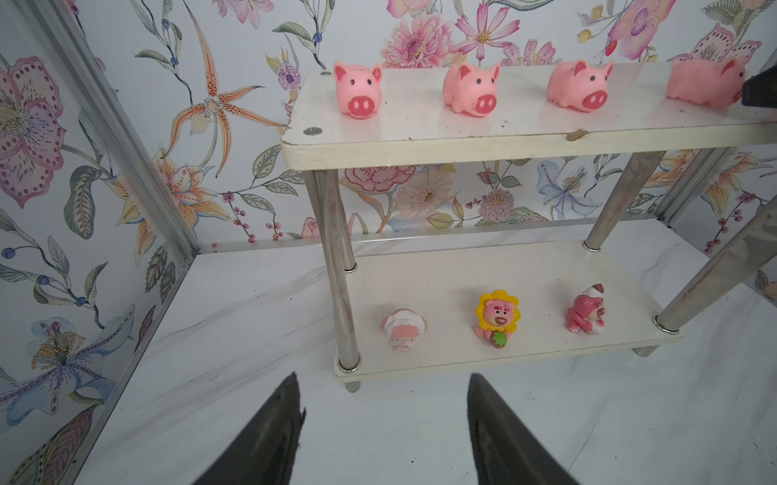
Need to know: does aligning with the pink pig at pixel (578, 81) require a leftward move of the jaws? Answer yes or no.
No.
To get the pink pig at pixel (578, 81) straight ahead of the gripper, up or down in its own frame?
The gripper should go up.
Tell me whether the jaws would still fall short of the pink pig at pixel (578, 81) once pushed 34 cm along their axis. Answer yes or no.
No.
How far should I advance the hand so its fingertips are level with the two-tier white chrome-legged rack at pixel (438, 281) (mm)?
310 mm in the pointing direction.
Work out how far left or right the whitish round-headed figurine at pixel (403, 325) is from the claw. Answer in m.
About 0.023 m right, I think.
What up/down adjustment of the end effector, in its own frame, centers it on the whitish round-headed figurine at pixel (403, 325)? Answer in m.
The gripper should go 0.155 m down.
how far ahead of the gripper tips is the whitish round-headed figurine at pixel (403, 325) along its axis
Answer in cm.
18.9 cm in the pointing direction.
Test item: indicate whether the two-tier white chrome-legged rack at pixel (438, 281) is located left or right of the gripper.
My answer: right.
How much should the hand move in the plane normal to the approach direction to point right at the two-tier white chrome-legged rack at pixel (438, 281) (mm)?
Go 89 mm right and 180 mm down.
